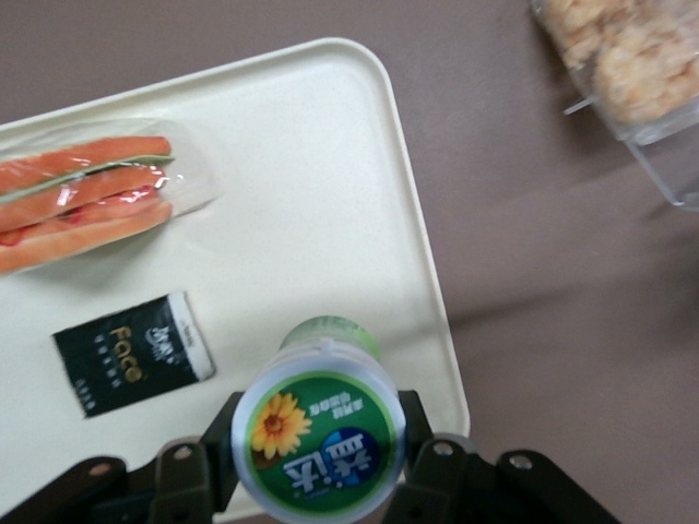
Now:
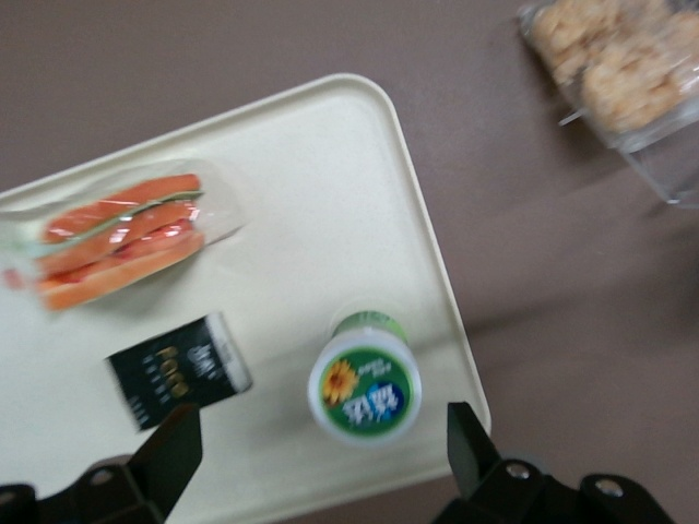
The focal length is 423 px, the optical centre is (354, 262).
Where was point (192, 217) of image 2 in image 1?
[158, 185]
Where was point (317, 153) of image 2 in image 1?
[302, 124]
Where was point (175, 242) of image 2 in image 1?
[135, 211]
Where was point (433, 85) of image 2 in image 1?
[433, 60]
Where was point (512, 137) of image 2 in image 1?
[514, 122]
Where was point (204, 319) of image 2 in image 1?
[166, 298]
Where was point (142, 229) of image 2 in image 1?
[97, 192]
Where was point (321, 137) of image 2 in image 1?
[308, 106]
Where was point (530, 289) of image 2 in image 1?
[520, 287]
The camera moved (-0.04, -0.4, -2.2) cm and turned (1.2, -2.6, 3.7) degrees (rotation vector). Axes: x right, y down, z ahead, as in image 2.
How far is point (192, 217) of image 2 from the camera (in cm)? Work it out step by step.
Same point in image 1: (158, 185)
Lens distortion: small
Without the rotation = (158, 185) rotated by (-1.2, 2.6, -3.7) degrees = (177, 207)
Disparity in x = 177 - 192 = -15 px
Pixels from centre = 177 - 354 = -177 px
Depth = (focal length * move right - pixels from centre * move ahead) / disparity = (423 * (-0.04) - (-177) * (-2.2)) / (-15) = (-16.92 - 389.4) / (-15) = -406.32 / (-15) = 27.1 cm
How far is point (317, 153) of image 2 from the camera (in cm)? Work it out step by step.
Same point in image 1: (302, 124)
Lens distortion: small
Without the rotation = (302, 124) rotated by (-1.2, 2.6, -3.7) degrees = (313, 137)
Disparity in y = 137 - 153 = -16 px
Pixels from centre = 137 - 262 = -125 px
Depth = (focal length * move down - pixels from centre * move ahead) / disparity = (423 * (-0.4) - (-125) * (-2.2)) / (-16) = (-169.2 - 275) / (-16) = -444.2 / (-16) = 27.8 cm
